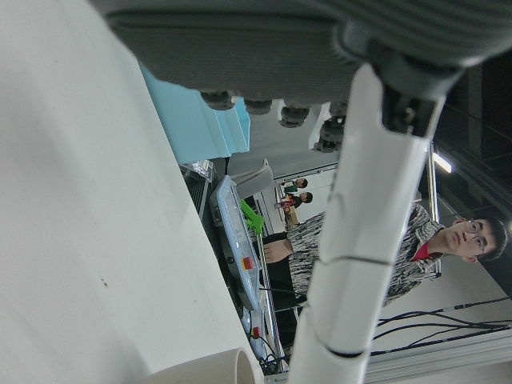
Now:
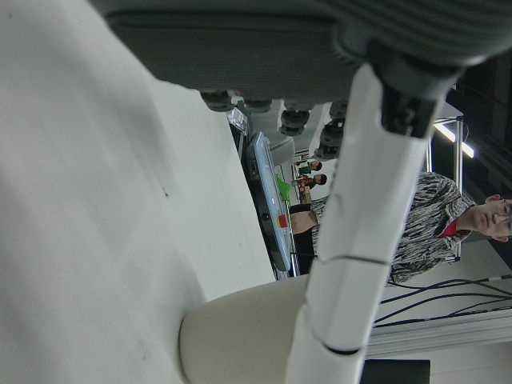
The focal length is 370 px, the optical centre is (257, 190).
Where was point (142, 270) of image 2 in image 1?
[75, 364]
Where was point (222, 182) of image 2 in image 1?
[175, 245]
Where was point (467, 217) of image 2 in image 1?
[439, 237]
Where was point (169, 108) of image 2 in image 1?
[112, 199]
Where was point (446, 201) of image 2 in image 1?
[416, 225]
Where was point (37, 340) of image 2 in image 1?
out of view
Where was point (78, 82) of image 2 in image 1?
[14, 217]
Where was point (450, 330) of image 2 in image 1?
[408, 361]
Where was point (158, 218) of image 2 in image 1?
[95, 309]
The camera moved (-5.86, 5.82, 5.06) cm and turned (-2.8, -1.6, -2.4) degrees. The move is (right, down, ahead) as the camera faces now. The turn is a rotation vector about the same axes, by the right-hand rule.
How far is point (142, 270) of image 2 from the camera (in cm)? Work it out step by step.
Same point in image 1: (75, 364)
Lens distortion: small
Corrected for the turn = (75, 364) rotated by (2.8, 1.6, 2.4) degrees = (85, 333)
Disparity in y = 333 - 270 = 63 px
Pixels from centre = 333 - 190 = 143 px
Depth = (focal length * move down - pixels from centre * move ahead) / disparity = (370 * 5.82 - 143 * 5.06) / 63 = (2153.4 - 723.58) / 63 = 1429.82 / 63 = 22.7 cm
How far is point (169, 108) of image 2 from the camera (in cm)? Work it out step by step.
Same point in image 1: (112, 199)
Lens distortion: small
Corrected for the turn = (112, 199) rotated by (2.8, 1.6, 2.4) degrees = (124, 175)
Disparity in y = 175 - 108 = 67 px
Pixels from centre = 175 - 190 = -15 px
Depth = (focal length * move down - pixels from centre * move ahead) / disparity = (370 * 5.82 - (-15) * 5.06) / 67 = (2153.4 - (-75.9)) / 67 = 2229.3 / 67 = 33.3 cm
